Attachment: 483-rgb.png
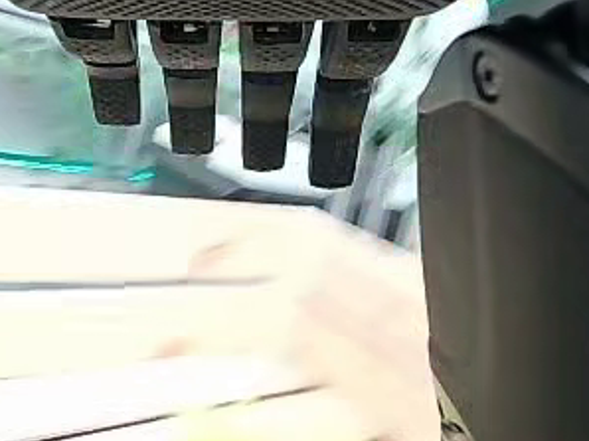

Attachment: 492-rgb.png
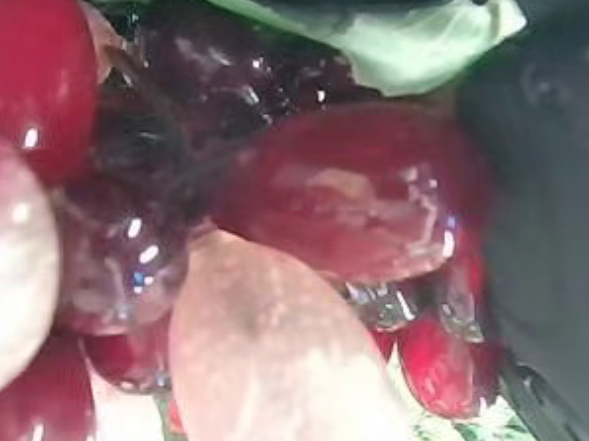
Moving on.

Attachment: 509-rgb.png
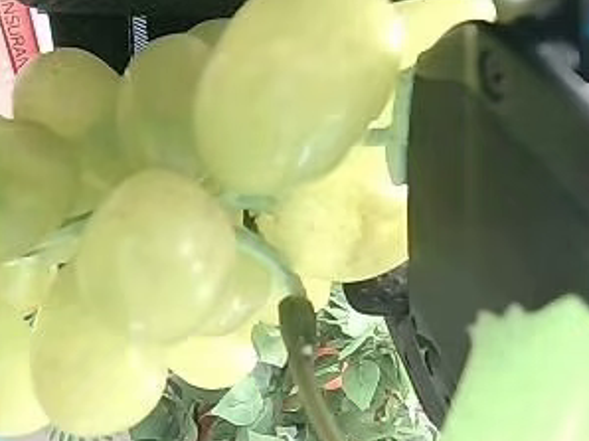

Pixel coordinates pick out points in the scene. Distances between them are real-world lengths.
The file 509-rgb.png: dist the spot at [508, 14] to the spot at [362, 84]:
0.7 inches
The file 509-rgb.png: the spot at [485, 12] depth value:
4.1 inches
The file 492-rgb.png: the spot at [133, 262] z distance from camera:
2.5 inches
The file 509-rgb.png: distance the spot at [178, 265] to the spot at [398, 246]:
1.8 inches
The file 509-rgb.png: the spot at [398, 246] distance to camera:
4.3 inches
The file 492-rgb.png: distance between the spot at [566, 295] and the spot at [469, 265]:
0.4 inches
